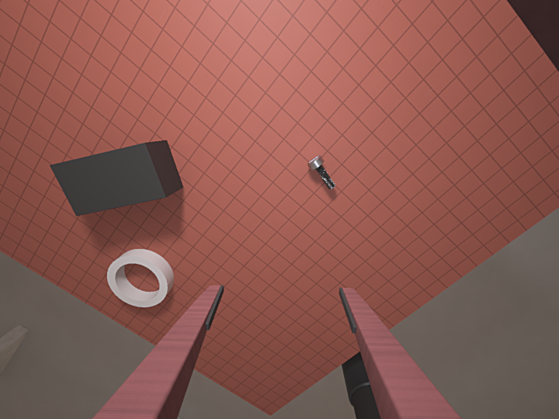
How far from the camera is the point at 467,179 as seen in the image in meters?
0.350

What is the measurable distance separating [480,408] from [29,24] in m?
2.771

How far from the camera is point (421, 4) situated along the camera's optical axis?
0.284 meters

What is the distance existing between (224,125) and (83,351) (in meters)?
2.150

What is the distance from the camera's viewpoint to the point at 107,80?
326mm

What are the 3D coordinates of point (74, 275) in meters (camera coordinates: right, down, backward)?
(-0.372, 0.119, -0.435)

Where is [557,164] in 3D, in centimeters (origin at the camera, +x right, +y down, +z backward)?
(39.4, -6.3, -33.8)

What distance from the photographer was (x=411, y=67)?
0.306 m

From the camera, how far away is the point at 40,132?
0.353 m

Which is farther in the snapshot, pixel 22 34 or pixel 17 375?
pixel 17 375

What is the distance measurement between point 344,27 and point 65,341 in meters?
2.335

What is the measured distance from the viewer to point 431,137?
1.093ft

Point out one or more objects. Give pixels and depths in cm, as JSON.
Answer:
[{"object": "bolt", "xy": [321, 171], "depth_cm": 33.9}, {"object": "box", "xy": [119, 178], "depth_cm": 31.1}]

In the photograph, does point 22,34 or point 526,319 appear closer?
point 22,34

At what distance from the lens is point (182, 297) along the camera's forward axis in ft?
1.452

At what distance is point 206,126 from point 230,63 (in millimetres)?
87

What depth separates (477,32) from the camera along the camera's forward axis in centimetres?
29.1

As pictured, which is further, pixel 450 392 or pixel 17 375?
pixel 17 375
